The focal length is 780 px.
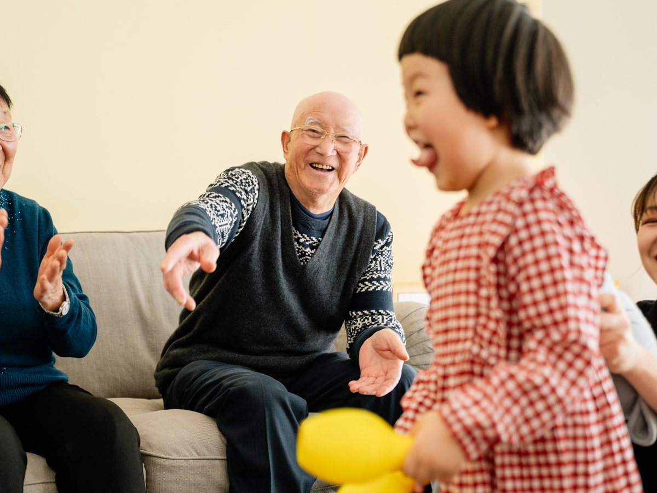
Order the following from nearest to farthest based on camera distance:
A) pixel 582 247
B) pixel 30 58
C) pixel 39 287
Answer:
1. pixel 582 247
2. pixel 39 287
3. pixel 30 58

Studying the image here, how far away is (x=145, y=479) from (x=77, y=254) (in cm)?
85

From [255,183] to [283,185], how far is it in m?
0.11

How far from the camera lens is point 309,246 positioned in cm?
196

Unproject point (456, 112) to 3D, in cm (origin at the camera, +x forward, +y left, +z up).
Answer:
(91, -15, 15)

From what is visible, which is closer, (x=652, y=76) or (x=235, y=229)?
(x=235, y=229)

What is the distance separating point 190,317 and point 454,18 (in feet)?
3.96

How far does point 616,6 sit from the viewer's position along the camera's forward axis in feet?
12.3

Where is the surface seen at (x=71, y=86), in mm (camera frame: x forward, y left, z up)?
(2511, 843, 525)

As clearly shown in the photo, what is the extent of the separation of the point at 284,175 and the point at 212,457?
0.76 metres

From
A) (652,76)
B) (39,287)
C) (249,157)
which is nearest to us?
(39,287)

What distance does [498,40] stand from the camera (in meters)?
0.90

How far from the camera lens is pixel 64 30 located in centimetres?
250

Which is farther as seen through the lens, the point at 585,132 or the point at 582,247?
the point at 585,132

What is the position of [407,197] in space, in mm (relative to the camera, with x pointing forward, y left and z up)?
(3468, -345, 216)

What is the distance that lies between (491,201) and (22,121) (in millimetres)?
1943

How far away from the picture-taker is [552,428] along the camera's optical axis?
85 cm

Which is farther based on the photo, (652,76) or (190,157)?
(652,76)

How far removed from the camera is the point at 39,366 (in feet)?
5.45

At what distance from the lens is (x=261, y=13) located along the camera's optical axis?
299 centimetres

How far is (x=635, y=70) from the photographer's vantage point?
3.67 metres

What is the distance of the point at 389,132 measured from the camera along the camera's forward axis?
3.40 m

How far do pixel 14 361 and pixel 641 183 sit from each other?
2947mm
